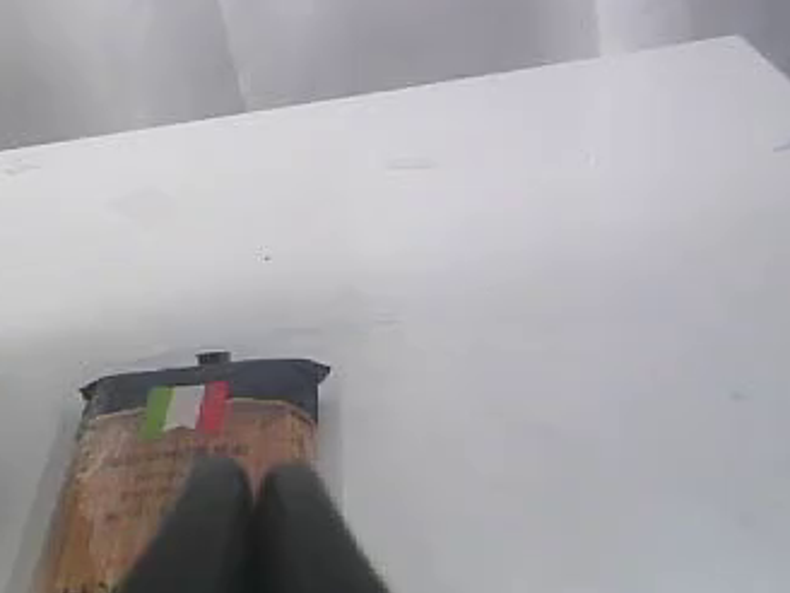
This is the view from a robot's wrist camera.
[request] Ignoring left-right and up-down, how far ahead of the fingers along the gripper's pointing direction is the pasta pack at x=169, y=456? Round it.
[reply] 26 centimeters
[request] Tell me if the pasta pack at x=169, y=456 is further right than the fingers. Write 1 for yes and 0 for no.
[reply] 0
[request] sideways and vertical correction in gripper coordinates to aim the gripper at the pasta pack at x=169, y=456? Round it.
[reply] 2 centimeters to the left; 15 centimeters down
